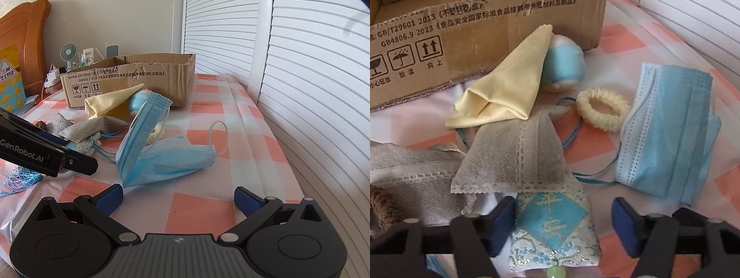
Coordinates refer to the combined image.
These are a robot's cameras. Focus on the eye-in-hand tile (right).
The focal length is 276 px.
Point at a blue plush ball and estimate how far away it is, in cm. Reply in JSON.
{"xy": [565, 62], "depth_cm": 20.4}
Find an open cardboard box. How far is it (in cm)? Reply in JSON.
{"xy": [465, 17], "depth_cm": 18.2}
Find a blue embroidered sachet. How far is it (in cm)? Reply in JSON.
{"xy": [552, 229], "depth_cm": 13.3}
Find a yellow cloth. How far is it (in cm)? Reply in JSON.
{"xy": [506, 88], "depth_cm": 16.9}
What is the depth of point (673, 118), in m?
0.155
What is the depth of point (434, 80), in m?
0.208
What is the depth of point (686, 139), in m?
0.149
